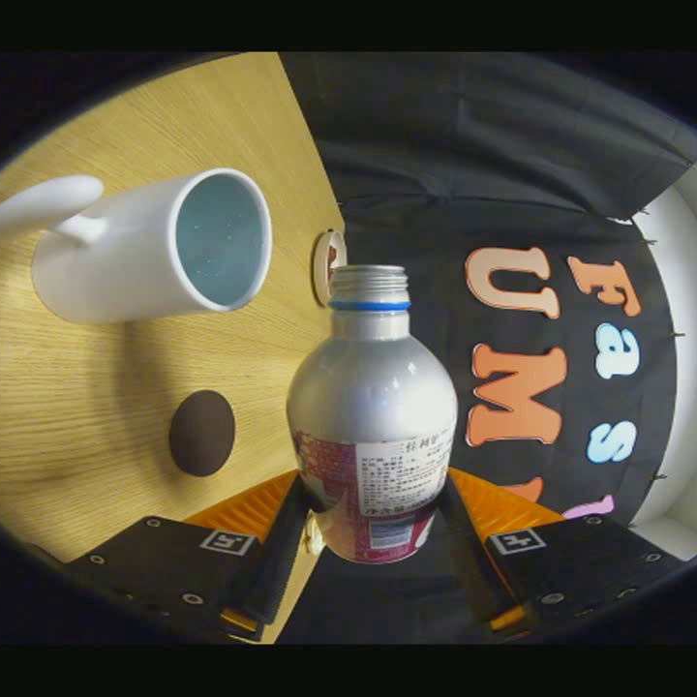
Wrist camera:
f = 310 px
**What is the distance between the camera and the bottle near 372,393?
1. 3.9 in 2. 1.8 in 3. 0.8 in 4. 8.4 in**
1

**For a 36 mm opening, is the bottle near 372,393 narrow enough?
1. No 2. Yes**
1

